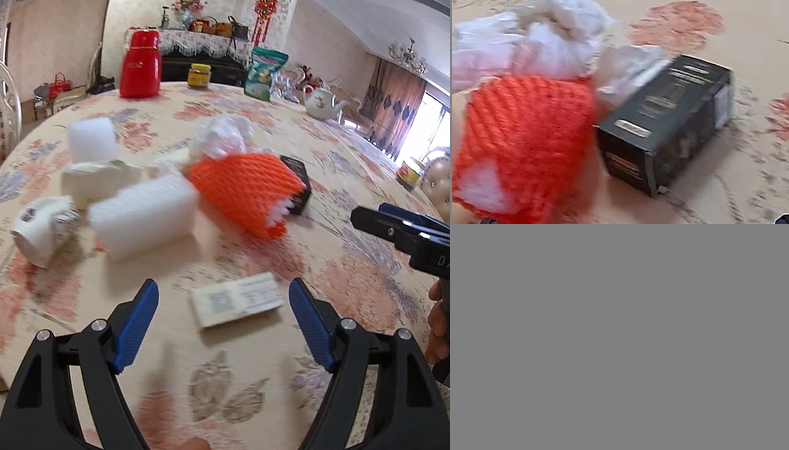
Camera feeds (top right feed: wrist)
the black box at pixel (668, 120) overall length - 9 cm
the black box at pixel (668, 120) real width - 5 cm
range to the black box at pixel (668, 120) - 20 cm
